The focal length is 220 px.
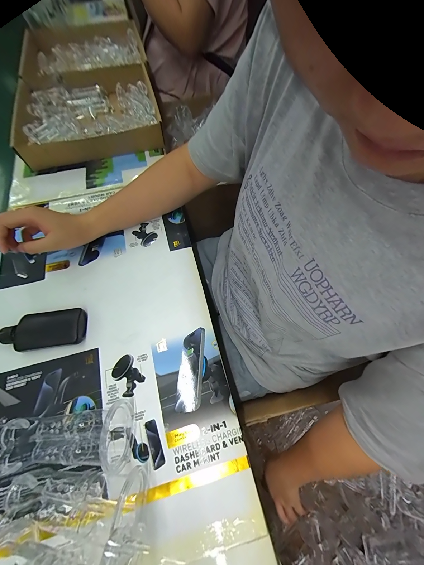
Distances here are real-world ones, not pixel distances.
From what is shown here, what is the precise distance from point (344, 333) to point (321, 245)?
0.097 m

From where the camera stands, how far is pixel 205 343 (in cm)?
32.8

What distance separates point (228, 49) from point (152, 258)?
82.5 centimetres

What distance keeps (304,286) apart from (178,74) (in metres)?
0.946

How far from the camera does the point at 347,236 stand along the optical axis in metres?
0.204

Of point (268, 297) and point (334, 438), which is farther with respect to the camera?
point (334, 438)

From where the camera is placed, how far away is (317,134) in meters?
0.208

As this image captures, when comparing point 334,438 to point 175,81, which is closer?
point 334,438

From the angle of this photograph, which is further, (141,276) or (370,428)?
(141,276)

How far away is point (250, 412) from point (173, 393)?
0.200 m

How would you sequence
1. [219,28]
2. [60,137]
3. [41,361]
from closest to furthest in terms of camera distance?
[41,361] → [60,137] → [219,28]

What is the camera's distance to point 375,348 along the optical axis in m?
0.204

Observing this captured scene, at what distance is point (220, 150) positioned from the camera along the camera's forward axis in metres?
0.337

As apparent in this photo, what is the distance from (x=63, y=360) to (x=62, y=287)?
12.0 cm

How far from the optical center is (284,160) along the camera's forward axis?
0.247 m

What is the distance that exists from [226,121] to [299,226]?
0.641 ft

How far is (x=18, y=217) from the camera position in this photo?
30.0 centimetres

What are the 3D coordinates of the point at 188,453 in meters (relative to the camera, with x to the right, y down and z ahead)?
(-0.030, 0.218, 0.271)

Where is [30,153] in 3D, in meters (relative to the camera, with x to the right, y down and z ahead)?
(-0.364, -0.259, 0.432)

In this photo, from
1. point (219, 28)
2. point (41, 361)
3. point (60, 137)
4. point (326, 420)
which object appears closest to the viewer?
point (41, 361)

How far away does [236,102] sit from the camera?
0.275m

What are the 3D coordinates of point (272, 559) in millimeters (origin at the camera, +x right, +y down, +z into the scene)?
(65, 300, 231)

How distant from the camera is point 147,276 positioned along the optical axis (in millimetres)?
375
